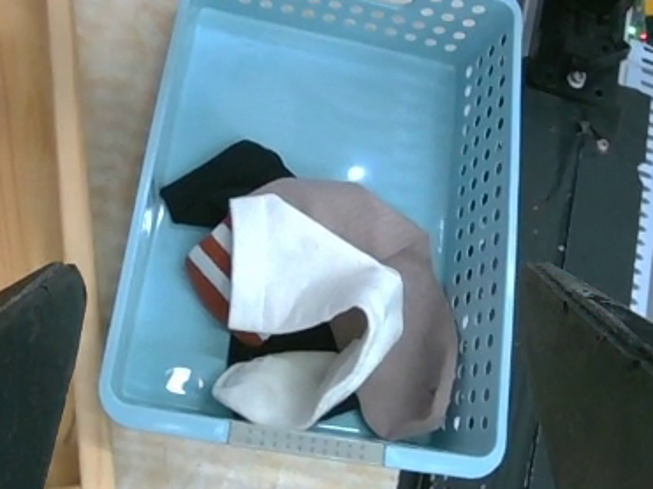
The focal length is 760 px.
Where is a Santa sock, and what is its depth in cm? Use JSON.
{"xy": [245, 167], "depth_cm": 47.9}
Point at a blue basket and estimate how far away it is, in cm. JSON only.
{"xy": [359, 81], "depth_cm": 53.4}
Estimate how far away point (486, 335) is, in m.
0.428
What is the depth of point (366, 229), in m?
0.459
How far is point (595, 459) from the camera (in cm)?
11.1
